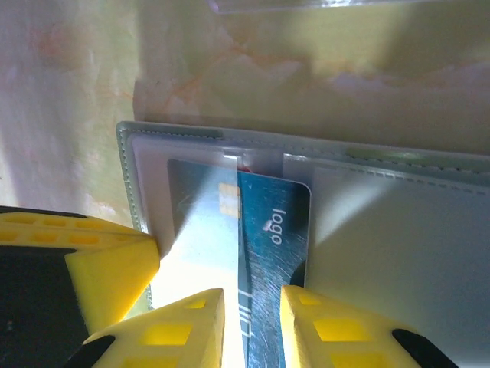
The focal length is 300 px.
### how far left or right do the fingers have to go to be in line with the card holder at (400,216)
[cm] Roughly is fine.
right: 4

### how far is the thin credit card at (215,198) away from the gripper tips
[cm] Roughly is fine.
4

